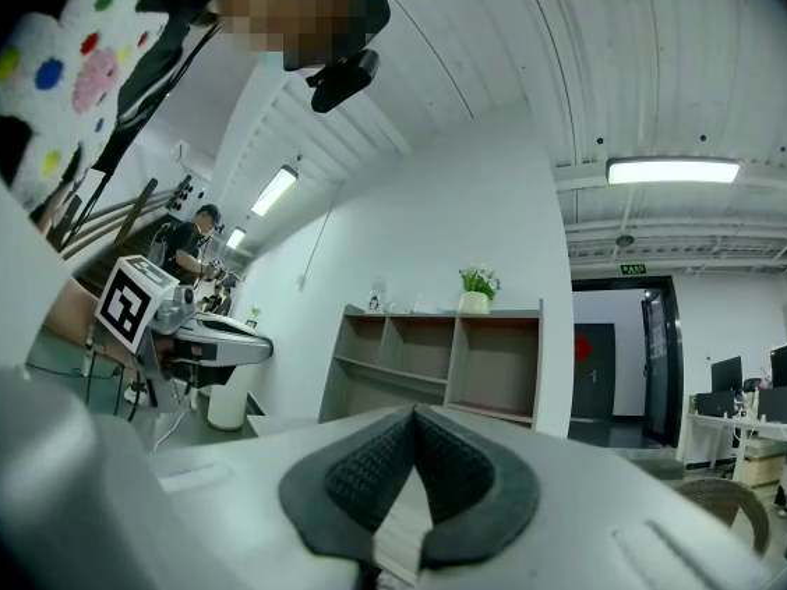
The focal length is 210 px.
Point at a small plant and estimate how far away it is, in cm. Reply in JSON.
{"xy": [480, 279], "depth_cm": 66.0}
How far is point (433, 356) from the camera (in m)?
0.792
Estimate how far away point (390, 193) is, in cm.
142.5
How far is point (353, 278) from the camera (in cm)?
125.7
